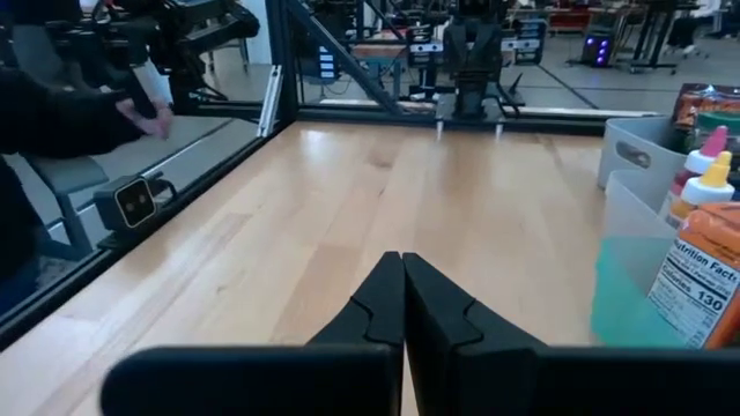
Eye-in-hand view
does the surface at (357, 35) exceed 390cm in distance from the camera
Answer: nope
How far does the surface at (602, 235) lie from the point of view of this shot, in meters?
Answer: roughly 0.387m
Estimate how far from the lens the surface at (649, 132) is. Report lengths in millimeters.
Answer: roughly 483mm
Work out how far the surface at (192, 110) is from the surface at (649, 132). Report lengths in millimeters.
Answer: roughly 827mm
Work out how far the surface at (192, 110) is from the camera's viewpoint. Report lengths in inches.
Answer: roughly 32.1in
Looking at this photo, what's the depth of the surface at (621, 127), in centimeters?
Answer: roughly 48.0cm
